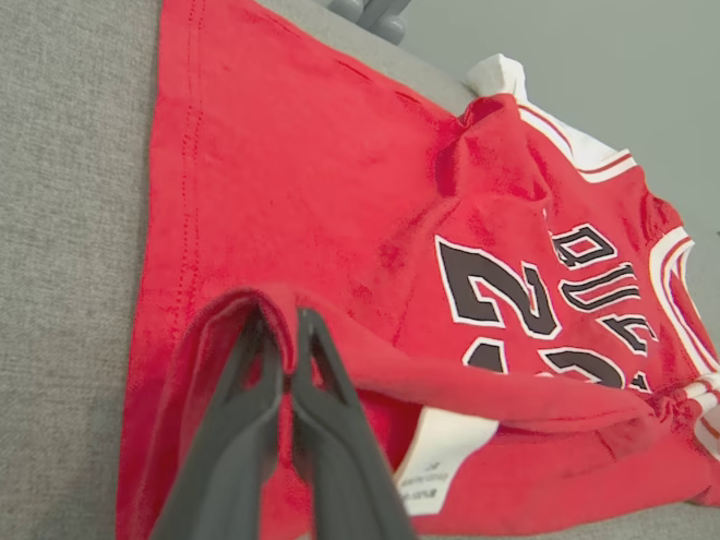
In the comparison between the garment at pixel (334, 194) and pixel (507, 180), the closer to the camera is the garment at pixel (334, 194).
Pixel (616, 15) has a depth from the camera of 71.9 centimeters.
The Euclidean distance from the garment at pixel (334, 194) to pixel (538, 175) measures 14.1 centimeters.
Pixel (538, 175) appears at a camera distance of 30.8 centimeters.
The distance from the camera to pixel (698, 176) comes out to 107.2 centimeters.
The camera is separated from pixel (30, 404) by 11.4 centimeters.
Pixel (392, 235) has a depth from the camera of 22.7 centimeters.
